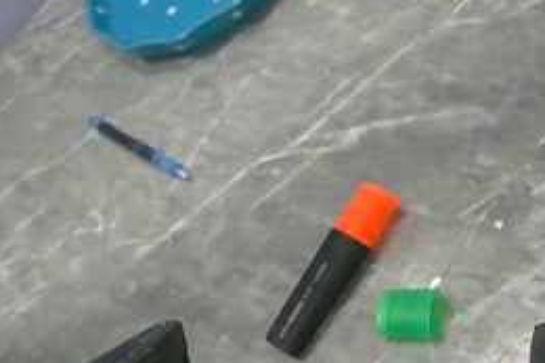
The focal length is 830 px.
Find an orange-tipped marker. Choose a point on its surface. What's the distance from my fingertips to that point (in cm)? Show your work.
Where the fingertips would meet: pixel (352, 345), depth ≈ 14.9 cm
Orange-tipped marker: pixel (328, 280), depth ≈ 45.2 cm
Ahead = object depth - fingertip depth = 45.2 - 14.9 = 30.3 cm
Right of the fingertips ≈ -2.4 cm
Down from the fingertips ≈ 0.2 cm
Total distance = √(ahead² + right² + down²) = √(30.3² + (-2.4)² + 0.2²) = 30.4 cm
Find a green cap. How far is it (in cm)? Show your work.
Location: (411, 315)
Opposite edges: (378, 315), (443, 315)
Size in the image = 443 - 378 = 65 px
Real size ≈ 3.3 cm
Depth = focal length × real size / size in the image = 830 × 3.3 / 65 = 42.1 cm
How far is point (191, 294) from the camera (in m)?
0.507
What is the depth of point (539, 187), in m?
0.442
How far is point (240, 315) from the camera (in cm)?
48.4
